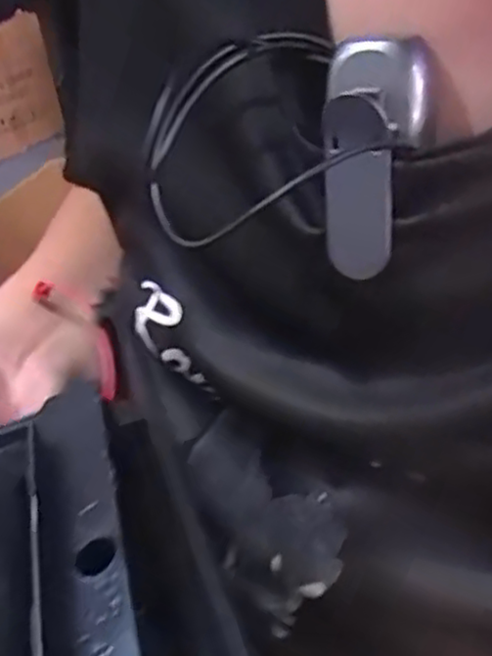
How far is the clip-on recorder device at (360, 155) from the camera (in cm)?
17.1
